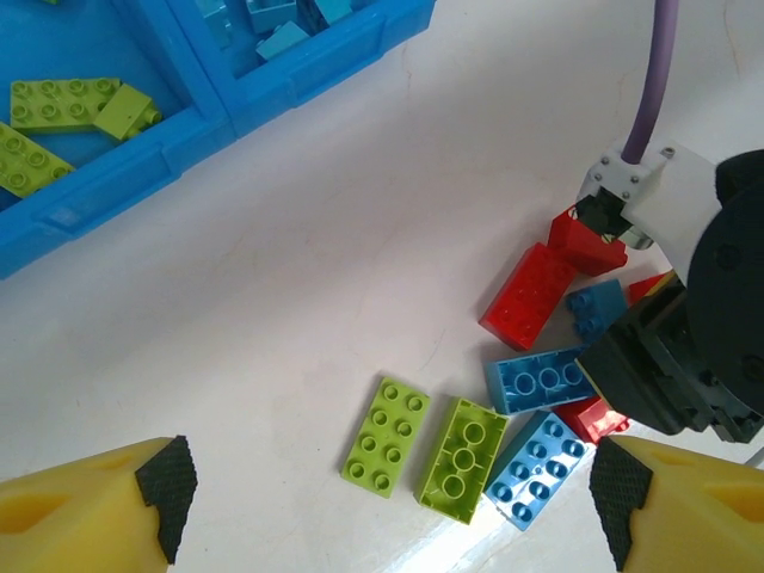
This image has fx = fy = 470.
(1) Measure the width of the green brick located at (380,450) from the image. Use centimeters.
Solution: 3.1 centimeters
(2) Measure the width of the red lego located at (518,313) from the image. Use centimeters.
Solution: 3.3 centimeters
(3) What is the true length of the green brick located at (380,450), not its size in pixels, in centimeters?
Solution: 6.3 centimeters
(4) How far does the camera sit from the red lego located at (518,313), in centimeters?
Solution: 29.1 centimeters
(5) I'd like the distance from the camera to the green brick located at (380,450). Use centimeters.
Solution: 27.5 centimeters
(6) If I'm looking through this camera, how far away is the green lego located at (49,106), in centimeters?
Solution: 28.8 centimeters
